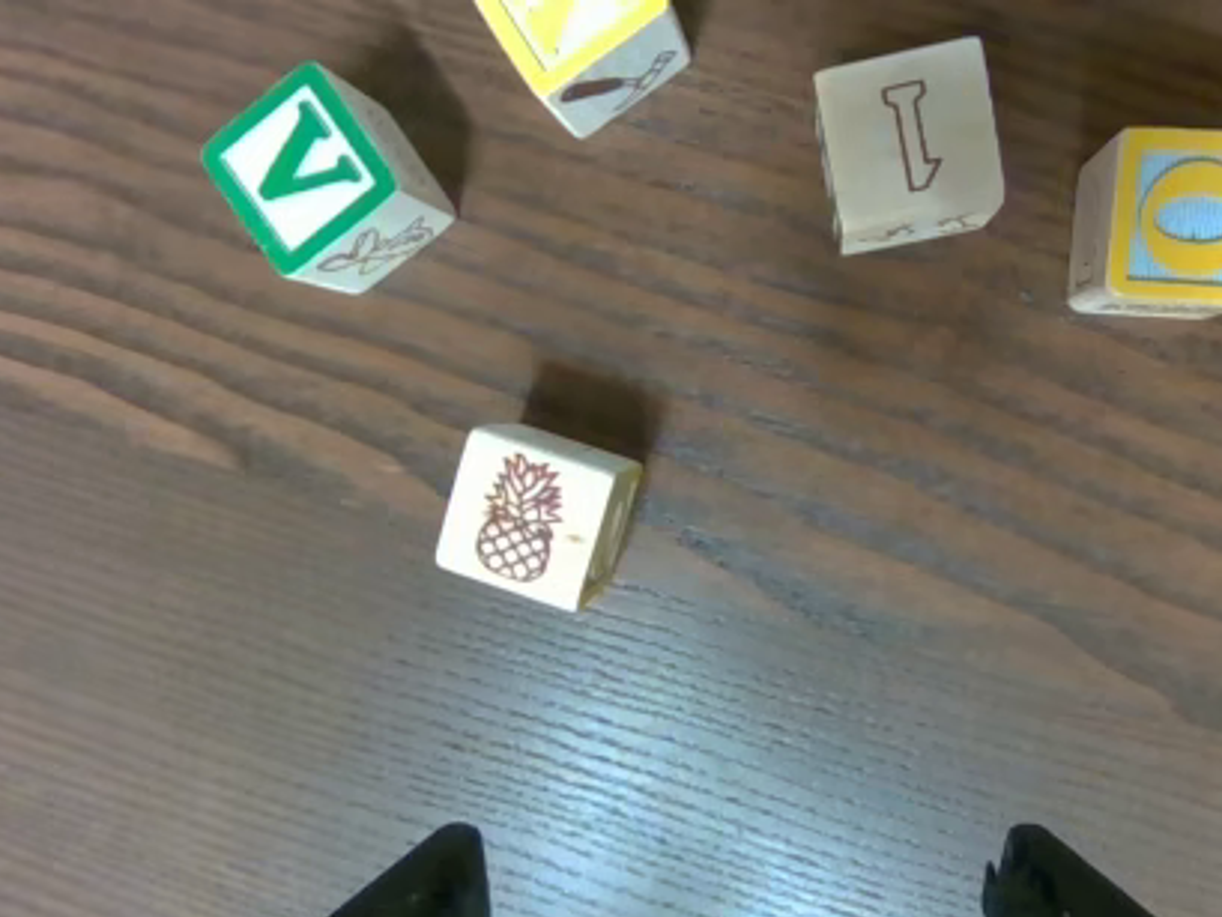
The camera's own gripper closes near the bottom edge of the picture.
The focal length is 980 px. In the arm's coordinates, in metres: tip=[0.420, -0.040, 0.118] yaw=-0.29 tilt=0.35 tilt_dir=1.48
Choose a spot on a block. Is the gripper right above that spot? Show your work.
Block: at (315, 165)
Going straight down, the gripper lands at: (765, 629)
Gap right in the image ≈ -0.087 m
Gap up in the image ≈ 0.094 m
Image right, in the arm's axes = (cos(yaw), sin(yaw)) = (cos(-0.29), sin(-0.29)) = (0.958, -0.286)
Image up, in the arm's axes = (-sin(yaw), cos(yaw)) = (0.286, 0.958)
Move = gap right × image right + gap up × image up = -0.087 × (0.958, -0.286) + 0.094 × (0.286, 0.958) = (-0.056, 0.115) m
New position = tip + move = (0.420, -0.040) + (-0.056, 0.115) = (0.364, 0.075) m
Length of the move = √((-0.056)² + 0.115²) = 0.128 m
Lined up (within 0.02 m)? 0.128 ≥ 0.02, so no
